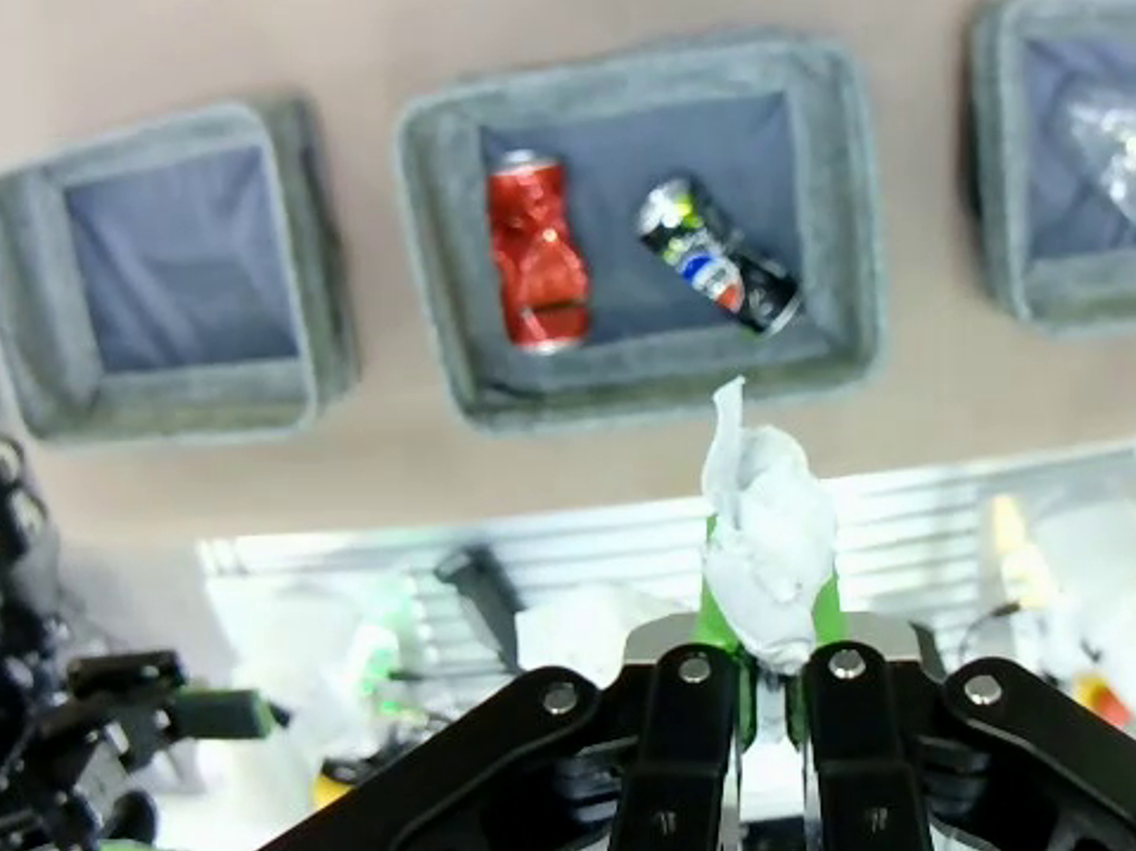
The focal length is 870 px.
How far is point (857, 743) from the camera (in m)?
0.091
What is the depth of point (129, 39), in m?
0.528
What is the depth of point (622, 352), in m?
0.613
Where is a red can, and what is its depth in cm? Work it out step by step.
Location: (546, 280)
Opposite edges: (522, 153), (555, 350)
Size in pixels = sqrt((555 - 522)^2 + (350 - 153)^2) = 200 px
Physical size ≈ 13.0 cm
Distance from the camera = focal length * physical size / size in pixels = 870 * 13.0 / 200 = 56.5 cm
